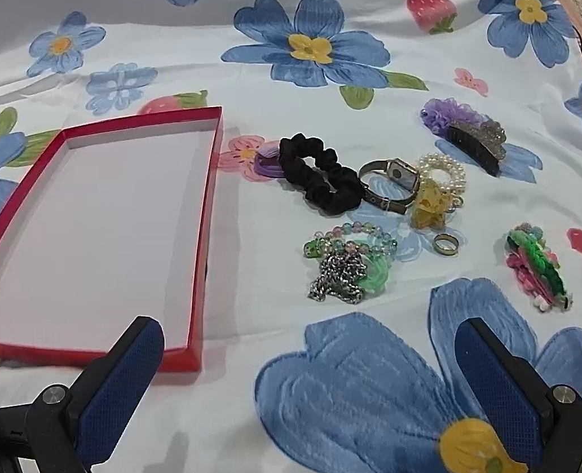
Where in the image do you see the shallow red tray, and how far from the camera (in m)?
(208, 211), 0.261 m

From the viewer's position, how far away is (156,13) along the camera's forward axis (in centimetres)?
45.6

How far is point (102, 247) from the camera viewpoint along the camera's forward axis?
255 millimetres

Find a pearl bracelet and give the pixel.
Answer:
(445,174)

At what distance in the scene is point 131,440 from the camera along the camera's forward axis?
13.9 cm

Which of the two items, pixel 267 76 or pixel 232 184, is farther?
pixel 267 76

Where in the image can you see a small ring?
(445,243)

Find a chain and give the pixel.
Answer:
(347, 256)

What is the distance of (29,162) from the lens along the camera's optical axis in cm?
32.0

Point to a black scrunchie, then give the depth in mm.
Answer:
(318, 180), 297 mm

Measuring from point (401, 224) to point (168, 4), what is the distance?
1.641ft

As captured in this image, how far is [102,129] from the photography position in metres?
0.359

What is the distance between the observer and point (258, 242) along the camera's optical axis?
266 mm

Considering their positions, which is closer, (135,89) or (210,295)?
(210,295)

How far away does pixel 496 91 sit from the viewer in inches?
21.78

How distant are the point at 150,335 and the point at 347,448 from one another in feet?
0.392

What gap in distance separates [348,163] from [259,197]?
100mm

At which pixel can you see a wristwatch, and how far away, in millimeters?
(391,183), 330 millimeters

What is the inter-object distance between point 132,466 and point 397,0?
0.758 metres

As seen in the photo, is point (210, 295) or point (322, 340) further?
point (210, 295)

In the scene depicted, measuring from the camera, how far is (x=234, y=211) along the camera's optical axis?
28.8 centimetres

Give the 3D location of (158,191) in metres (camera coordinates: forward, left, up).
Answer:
(0.302, 0.122, 0.040)

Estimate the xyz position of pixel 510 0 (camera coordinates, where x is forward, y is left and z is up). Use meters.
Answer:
(0.520, -0.479, 0.518)
